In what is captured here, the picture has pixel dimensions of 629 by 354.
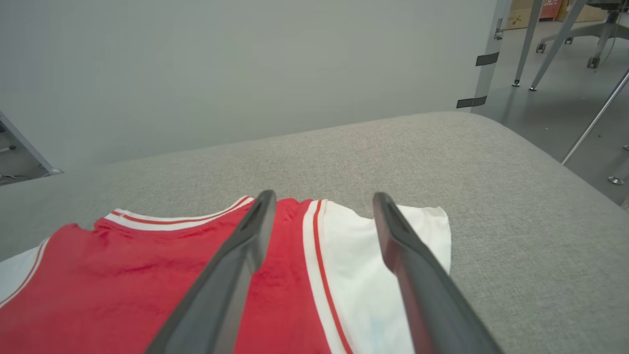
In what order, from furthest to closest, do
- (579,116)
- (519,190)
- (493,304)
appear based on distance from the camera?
(579,116) > (519,190) > (493,304)

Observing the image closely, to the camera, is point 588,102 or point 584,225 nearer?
point 584,225

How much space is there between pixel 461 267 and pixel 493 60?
0.53 meters

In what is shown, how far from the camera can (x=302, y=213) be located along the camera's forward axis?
0.734ft

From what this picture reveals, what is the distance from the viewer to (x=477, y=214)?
0.22 m

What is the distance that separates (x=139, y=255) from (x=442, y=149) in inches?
13.71

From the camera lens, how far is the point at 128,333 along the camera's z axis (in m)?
0.17

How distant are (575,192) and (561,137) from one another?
1.00 metres

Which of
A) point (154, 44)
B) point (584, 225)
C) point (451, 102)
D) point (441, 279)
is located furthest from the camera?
point (451, 102)

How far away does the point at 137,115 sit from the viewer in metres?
0.59

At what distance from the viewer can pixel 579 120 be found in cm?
98.1

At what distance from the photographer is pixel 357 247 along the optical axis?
0.20 metres

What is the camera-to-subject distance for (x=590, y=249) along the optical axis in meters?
0.18

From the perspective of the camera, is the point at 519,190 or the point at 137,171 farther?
the point at 137,171

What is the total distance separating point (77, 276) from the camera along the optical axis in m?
0.21

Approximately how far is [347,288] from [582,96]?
5.498 ft

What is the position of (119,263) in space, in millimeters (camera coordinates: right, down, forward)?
(-171, 76, 211)

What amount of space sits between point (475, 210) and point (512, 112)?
122.0 centimetres

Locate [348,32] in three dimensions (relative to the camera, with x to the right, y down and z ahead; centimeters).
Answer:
(6.8, -28.6, 47.6)

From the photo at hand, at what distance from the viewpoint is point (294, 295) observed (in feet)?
0.56

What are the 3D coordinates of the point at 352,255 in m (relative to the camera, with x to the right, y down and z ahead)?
(0.030, 0.062, 0.195)

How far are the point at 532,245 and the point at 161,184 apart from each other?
0.40 m

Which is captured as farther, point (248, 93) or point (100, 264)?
point (248, 93)
